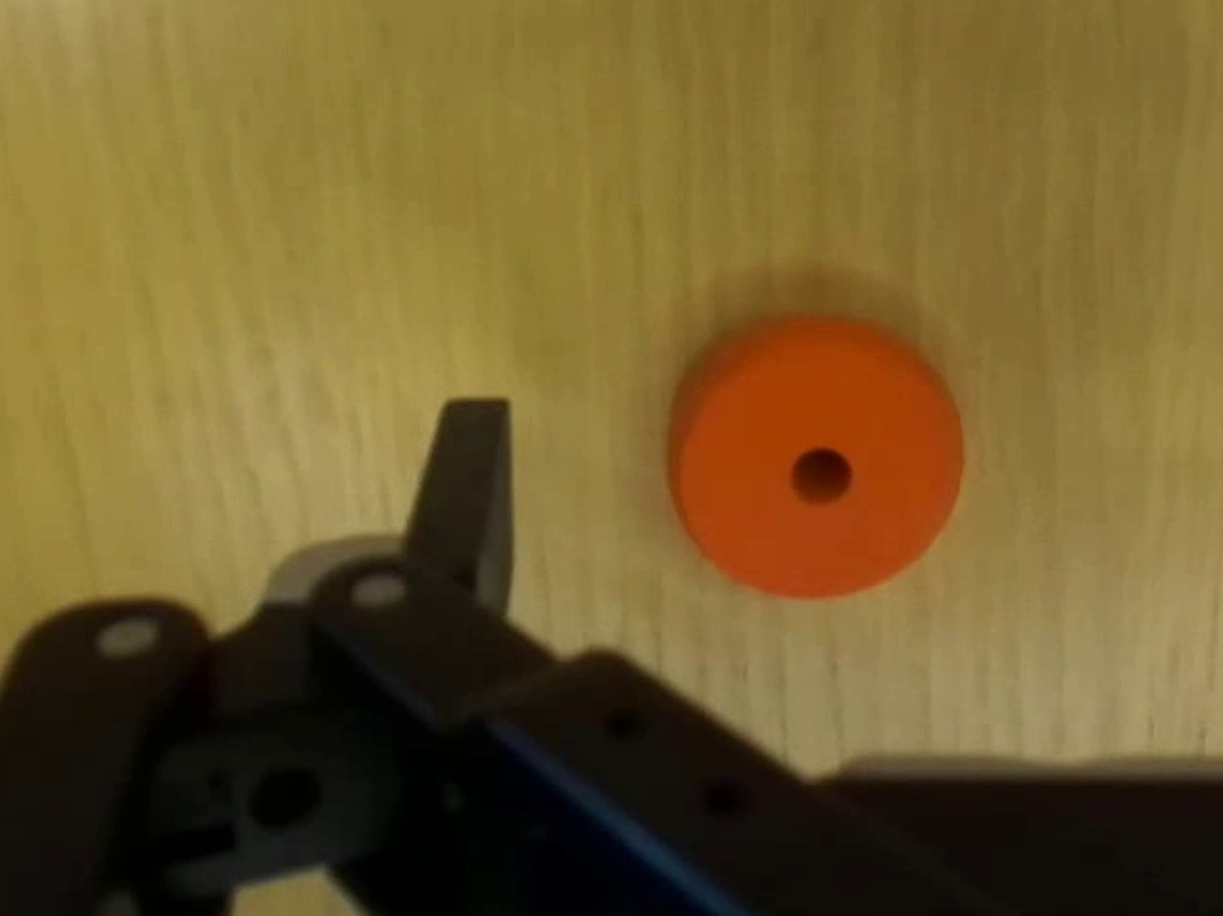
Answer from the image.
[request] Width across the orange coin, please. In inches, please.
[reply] 1.4 in
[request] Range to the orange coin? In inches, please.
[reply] 6.8 in
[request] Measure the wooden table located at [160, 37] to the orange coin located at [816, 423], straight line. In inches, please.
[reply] 3.6 in
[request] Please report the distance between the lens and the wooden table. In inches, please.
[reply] 6.6 in
